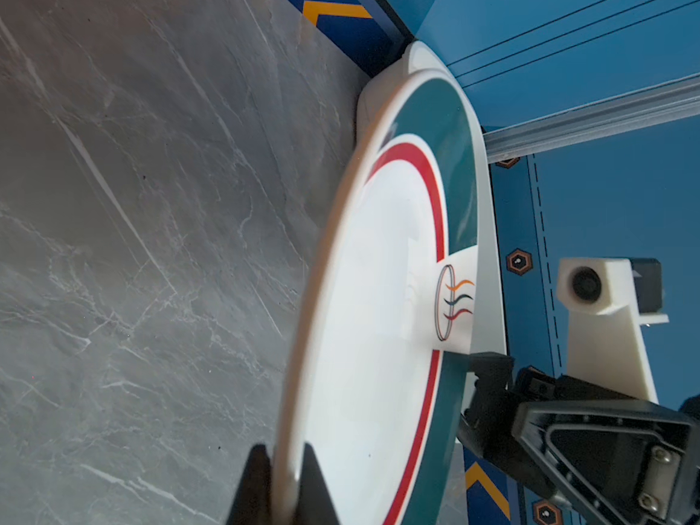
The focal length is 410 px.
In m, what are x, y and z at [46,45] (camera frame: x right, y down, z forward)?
(-0.189, -0.127, 0.218)

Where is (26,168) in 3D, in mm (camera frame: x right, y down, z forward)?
(-188, -51, 206)

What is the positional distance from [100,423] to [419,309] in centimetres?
20.3

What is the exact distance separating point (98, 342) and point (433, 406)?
20.0 centimetres

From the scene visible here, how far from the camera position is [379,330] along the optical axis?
165 millimetres

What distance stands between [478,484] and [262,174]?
2.265 ft

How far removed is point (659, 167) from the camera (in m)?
0.740

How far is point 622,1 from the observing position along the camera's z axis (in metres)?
0.530

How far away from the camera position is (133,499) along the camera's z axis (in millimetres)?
250

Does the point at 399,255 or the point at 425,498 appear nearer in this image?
the point at 399,255

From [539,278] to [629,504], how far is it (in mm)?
618

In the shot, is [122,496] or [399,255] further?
[122,496]

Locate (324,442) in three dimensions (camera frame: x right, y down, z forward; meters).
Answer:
(-0.010, 0.053, 0.134)

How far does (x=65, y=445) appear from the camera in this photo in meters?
0.217

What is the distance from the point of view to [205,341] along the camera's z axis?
308mm

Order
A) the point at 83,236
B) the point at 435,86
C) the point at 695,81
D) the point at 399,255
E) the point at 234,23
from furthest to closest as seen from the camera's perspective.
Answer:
the point at 695,81, the point at 234,23, the point at 83,236, the point at 399,255, the point at 435,86

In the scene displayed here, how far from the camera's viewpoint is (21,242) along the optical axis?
0.662 ft

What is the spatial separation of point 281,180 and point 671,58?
605mm

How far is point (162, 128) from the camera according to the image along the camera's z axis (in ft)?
0.944

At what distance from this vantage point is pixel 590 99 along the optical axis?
74.1cm

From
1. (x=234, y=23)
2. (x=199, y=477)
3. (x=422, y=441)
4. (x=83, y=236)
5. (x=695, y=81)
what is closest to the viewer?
(x=422, y=441)

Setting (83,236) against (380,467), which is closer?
(380,467)

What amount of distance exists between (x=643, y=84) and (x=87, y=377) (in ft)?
2.760
